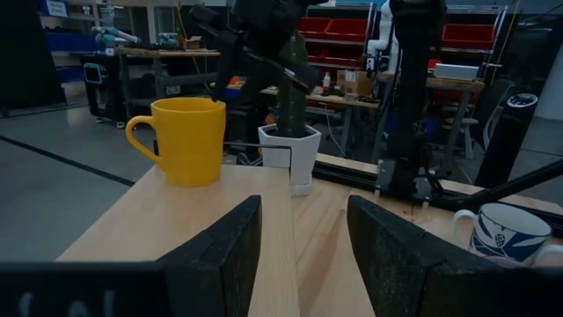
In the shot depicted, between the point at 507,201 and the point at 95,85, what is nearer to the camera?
the point at 507,201

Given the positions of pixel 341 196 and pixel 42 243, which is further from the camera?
pixel 42 243

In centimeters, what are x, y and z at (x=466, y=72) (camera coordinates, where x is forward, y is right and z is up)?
(214.3, 139.3, 67.3)

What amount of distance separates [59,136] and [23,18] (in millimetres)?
1605

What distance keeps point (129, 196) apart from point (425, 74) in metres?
0.56

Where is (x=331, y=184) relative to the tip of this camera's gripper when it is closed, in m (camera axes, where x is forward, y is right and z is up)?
(0.609, 0.110, -0.039)

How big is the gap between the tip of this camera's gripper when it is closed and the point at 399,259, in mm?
44

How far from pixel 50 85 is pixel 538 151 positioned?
613.7 centimetres

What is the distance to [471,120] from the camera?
235.8cm

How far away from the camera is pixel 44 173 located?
2181mm

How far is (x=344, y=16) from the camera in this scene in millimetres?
3685

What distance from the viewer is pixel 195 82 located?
3700 mm

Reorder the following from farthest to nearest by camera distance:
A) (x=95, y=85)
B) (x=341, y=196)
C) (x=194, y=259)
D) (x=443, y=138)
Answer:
(x=95, y=85) → (x=443, y=138) → (x=341, y=196) → (x=194, y=259)

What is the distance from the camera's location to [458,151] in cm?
254.4

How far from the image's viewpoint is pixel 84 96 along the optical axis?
414.8 cm

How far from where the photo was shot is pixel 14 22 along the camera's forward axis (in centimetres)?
322.0

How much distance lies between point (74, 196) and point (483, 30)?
13.900ft

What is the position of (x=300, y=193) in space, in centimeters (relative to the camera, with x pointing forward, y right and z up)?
(65.5, 3.9, -7.3)

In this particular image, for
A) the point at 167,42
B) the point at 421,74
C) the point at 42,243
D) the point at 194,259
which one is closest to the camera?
the point at 194,259

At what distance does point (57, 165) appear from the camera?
2.32 metres

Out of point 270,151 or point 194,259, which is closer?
point 194,259

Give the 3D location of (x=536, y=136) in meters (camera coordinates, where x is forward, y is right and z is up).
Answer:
(3.970, 3.563, 0.343)

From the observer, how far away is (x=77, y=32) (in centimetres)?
401.5

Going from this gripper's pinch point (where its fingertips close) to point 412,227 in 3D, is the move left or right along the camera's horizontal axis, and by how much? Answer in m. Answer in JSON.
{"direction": "right", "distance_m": 0.025}

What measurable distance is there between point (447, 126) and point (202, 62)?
3.11 metres

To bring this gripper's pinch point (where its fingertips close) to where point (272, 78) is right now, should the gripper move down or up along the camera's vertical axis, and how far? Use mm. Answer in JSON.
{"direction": "up", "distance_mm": 126}

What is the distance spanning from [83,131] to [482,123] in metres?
3.90
